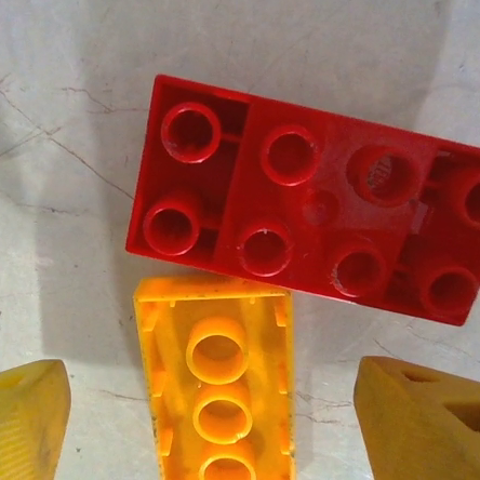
**Question:** Does moving the orange lego at pixel x=215, y=372 rightward, as the camera sees it, eat into the gap between it and the red lego at pixel x=323, y=215?
**Answer:** yes

**Question:** In a horizontally mirrored copy of this shot, the orange lego at pixel x=215, y=372 sits on which side of the red lego at pixel x=323, y=215, left or right?
**Answer:** right

**Question:** If y counts upward from the bottom of the image, does max(y of the orange lego at pixel x=215, y=372, y of the red lego at pixel x=323, y=215) equal the y of the orange lego at pixel x=215, y=372?
**Answer:** no

**Question:** Suppose the photo is turned upside down. Does the orange lego at pixel x=215, y=372 end up nearer the top than the red lego at pixel x=323, y=215?
**Answer:** yes

